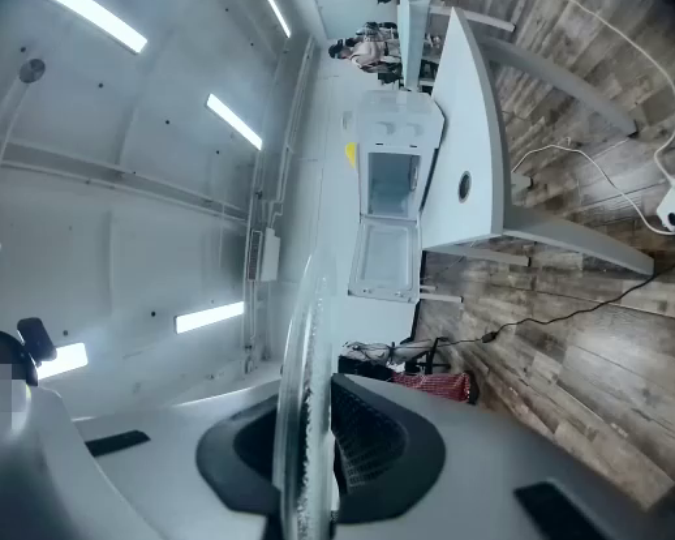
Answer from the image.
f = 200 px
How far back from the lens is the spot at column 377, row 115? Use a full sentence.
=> The camera is separated from the spot at column 377, row 115 by 45.1cm.
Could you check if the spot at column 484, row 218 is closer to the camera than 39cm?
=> Yep
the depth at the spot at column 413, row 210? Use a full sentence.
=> The spot at column 413, row 210 lies at roughly 73.8cm from the camera.
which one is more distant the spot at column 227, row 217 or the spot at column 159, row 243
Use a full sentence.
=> Between the spot at column 227, row 217 and the spot at column 159, row 243, the greater distance from the camera belongs to the spot at column 227, row 217.
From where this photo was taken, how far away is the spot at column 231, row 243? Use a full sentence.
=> From the look of it, the spot at column 231, row 243 is 311.5cm from the camera.
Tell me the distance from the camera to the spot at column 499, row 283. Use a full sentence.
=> Seen from the camera, the spot at column 499, row 283 lies at a depth of 115.9cm.
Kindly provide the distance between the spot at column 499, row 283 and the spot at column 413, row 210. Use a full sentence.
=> Measured point to point, the spot at column 499, row 283 and the spot at column 413, row 210 are 98.5cm apart.
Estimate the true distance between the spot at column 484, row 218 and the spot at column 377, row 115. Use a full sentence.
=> The spot at column 484, row 218 and the spot at column 377, row 115 sit about 39.0cm from each other.
